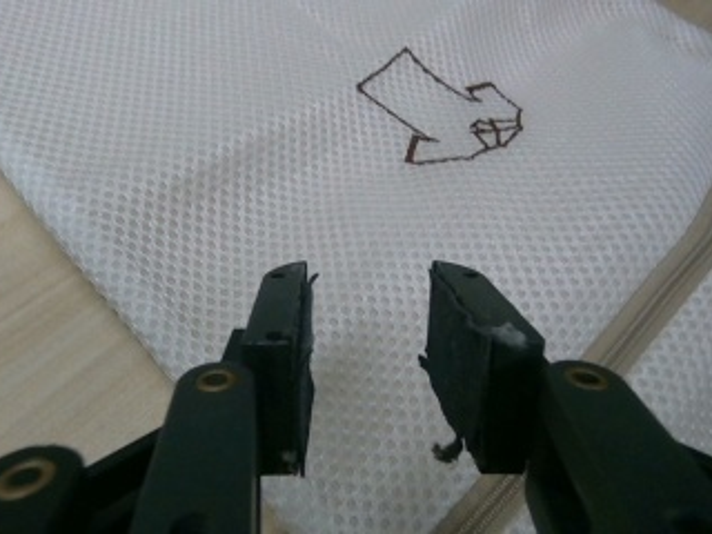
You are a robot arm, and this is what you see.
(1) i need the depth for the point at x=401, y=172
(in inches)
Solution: 7.4in
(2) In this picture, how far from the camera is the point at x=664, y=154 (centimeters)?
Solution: 21.3cm
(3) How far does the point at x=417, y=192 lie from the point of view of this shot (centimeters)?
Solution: 18.3cm
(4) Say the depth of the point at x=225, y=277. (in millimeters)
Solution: 152mm
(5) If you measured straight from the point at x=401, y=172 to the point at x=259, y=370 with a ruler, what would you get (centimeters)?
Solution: 12.8cm
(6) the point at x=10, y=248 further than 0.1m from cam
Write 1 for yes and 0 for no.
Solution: 1
